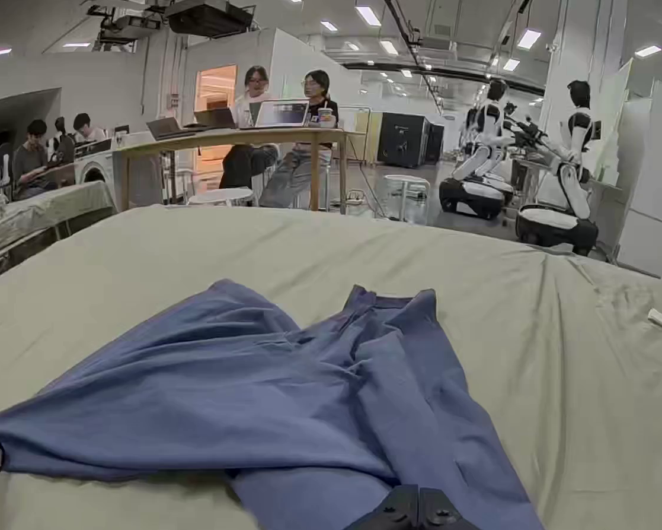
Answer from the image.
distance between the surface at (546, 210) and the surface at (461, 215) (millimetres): 1073
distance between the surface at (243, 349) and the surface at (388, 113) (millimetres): 8020
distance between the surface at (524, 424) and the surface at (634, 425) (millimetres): 143
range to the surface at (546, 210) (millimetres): 2415
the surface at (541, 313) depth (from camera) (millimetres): 462
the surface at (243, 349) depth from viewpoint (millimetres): 341
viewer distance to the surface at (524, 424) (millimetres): 254
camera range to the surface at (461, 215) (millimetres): 3417
